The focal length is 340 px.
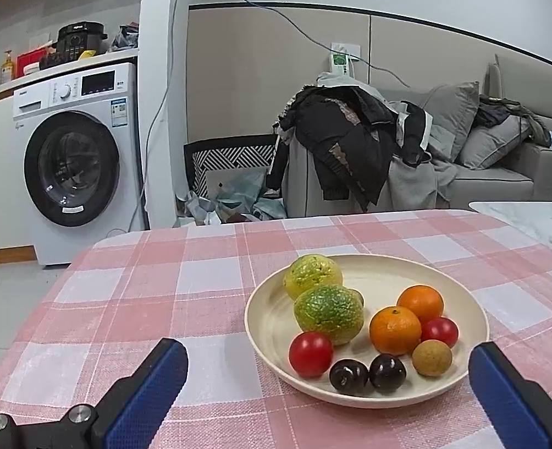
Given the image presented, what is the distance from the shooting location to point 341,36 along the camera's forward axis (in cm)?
186.6

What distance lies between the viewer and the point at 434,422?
197 millimetres

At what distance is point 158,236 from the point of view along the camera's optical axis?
55.6 centimetres

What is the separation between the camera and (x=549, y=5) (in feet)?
6.11

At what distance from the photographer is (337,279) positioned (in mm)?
326

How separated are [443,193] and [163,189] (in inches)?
52.48

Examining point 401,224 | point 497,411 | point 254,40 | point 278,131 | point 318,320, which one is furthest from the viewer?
point 254,40

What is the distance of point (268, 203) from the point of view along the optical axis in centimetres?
195.8

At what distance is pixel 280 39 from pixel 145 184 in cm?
115.4

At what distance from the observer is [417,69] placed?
6.482ft

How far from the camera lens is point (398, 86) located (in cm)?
200.3

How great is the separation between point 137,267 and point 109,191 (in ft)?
3.84

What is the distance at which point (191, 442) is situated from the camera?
19.8 cm

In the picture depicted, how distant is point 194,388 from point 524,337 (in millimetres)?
322

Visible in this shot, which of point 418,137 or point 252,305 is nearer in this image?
point 252,305

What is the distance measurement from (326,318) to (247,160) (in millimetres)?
1921

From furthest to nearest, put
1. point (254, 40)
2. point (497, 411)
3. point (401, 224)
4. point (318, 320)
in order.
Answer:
point (254, 40) > point (401, 224) > point (318, 320) > point (497, 411)

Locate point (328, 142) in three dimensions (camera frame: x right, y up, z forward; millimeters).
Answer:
(192, 310, 1243)

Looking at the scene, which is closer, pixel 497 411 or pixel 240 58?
pixel 497 411

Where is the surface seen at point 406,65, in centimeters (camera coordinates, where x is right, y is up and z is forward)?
(82.5, 107.7, 196.0)

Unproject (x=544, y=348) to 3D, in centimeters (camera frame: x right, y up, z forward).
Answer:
(26.3, -12.2, 24.1)

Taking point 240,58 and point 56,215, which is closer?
point 56,215

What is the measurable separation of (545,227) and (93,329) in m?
1.15
